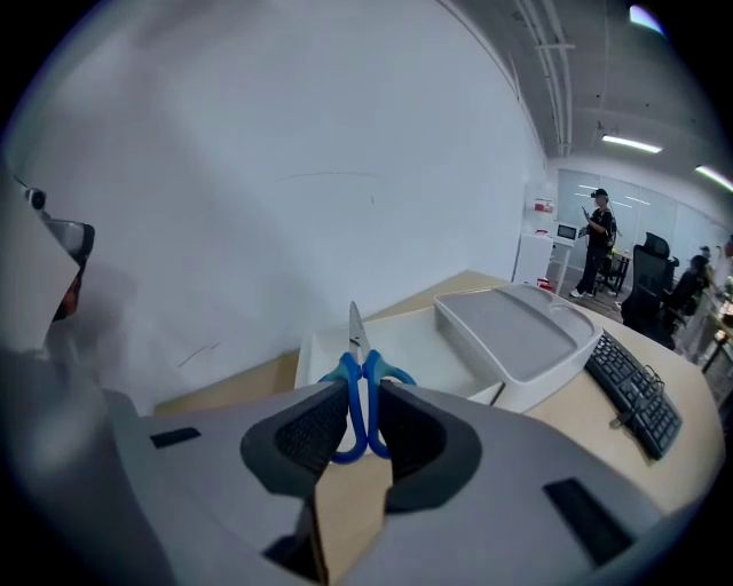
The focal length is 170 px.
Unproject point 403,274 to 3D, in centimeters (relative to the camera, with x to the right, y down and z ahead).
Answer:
(9.5, -5.4, 43.7)

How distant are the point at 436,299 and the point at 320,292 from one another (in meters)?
0.21

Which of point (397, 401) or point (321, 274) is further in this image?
point (321, 274)

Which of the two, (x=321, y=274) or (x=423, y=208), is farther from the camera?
(x=423, y=208)

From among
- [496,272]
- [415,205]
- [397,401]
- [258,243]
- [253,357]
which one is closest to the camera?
[397,401]

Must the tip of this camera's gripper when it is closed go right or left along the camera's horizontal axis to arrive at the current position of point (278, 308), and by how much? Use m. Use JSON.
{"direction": "left", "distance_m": 0.148}

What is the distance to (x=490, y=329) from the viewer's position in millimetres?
198

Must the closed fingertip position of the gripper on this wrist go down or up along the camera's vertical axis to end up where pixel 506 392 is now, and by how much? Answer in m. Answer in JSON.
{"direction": "down", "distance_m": 0.042}

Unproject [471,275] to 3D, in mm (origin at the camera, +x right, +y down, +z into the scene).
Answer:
(393, -75, 593)

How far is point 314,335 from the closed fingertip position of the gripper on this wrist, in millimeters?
176

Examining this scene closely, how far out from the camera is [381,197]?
1.095 feet

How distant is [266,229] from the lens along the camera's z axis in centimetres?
23.6

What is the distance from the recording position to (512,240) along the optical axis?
103.5cm

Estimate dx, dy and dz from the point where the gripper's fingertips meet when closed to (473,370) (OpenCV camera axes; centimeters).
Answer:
(14.9, 4.7, 9.2)

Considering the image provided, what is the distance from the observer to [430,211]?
42.8 centimetres

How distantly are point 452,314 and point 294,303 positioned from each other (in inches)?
10.31

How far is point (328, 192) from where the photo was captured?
0.889 feet

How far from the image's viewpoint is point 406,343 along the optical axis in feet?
0.94

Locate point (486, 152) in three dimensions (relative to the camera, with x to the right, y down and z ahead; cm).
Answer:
(51.1, -61.1, 52.7)

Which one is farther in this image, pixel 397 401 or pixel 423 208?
pixel 423 208

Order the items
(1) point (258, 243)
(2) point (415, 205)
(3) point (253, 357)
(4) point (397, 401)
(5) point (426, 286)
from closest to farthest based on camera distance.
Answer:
(4) point (397, 401) < (1) point (258, 243) < (3) point (253, 357) < (2) point (415, 205) < (5) point (426, 286)

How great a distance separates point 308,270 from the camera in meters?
0.30

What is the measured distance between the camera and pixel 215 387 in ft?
0.76

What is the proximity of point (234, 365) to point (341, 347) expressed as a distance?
21.0 centimetres

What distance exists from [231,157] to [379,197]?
27.2cm

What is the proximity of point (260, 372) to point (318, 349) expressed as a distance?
0.430 ft

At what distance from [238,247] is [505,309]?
424mm
